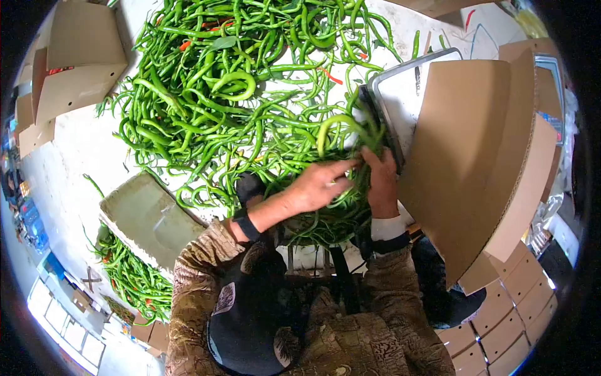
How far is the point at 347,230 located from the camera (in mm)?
556

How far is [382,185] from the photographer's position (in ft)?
1.00

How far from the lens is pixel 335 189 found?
1.045 ft

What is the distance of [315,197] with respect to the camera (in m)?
0.31

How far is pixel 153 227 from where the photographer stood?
424 millimetres

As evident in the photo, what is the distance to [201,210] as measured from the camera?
0.57 meters

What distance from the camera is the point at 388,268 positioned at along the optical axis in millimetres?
280

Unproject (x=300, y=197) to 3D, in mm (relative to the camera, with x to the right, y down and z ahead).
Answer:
(12, 33, 314)

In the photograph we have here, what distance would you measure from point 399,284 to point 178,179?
639 mm

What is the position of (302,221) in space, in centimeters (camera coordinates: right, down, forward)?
(2.8, 14.4, 61.7)

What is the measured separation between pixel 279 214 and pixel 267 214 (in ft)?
0.06

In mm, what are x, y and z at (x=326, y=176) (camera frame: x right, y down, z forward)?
(55, -2, 319)

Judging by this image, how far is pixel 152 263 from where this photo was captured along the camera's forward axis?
352mm

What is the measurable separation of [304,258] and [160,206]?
52.1 cm

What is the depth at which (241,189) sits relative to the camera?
1.736ft
